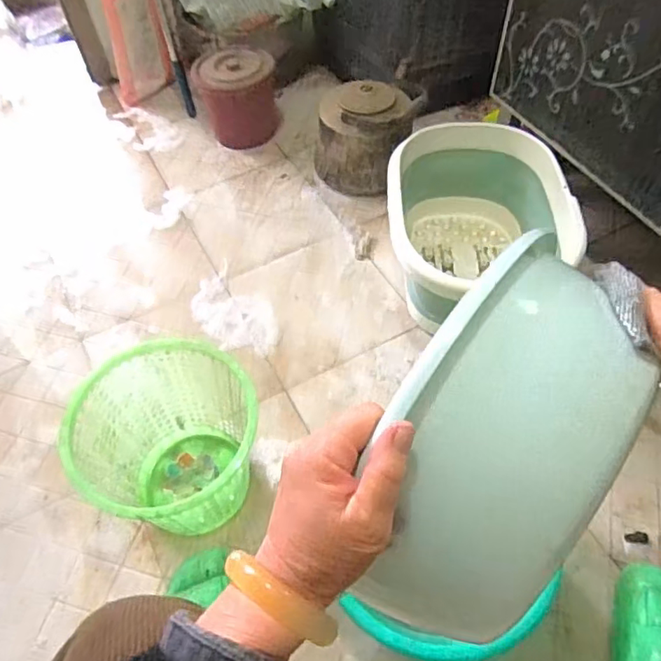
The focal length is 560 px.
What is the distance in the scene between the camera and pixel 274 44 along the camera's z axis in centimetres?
166.5

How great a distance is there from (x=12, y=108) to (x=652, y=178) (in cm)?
168.7

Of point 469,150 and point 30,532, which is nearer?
point 30,532

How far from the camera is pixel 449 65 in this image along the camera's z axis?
148.0 centimetres

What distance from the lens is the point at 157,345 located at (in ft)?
2.694

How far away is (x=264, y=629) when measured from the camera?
0.942ft

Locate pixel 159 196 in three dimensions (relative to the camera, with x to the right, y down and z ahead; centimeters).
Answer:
(-42.6, -33.5, 140.0)

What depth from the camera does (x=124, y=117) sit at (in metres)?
1.638

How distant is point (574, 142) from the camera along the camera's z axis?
109.0 centimetres

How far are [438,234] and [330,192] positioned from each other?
0.296 meters

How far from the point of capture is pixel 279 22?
5.300 feet

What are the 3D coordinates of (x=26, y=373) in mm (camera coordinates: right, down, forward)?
(-596, 85, 1099)

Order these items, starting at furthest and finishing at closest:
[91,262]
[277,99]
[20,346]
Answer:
[277,99], [91,262], [20,346]

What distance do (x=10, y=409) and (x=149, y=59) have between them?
1074mm

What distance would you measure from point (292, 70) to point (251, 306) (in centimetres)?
90.0

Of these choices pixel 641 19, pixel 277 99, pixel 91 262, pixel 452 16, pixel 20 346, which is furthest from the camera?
pixel 277 99

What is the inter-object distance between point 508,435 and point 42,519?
87.4cm

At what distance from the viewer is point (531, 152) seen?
3.696ft

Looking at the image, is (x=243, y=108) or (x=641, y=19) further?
(x=243, y=108)

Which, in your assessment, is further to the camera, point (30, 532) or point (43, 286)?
point (43, 286)

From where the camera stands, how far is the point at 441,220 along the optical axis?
1347mm

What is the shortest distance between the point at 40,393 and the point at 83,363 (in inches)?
3.64

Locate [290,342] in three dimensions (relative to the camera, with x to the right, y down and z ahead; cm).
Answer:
(-8.1, 2.3, 112.5)
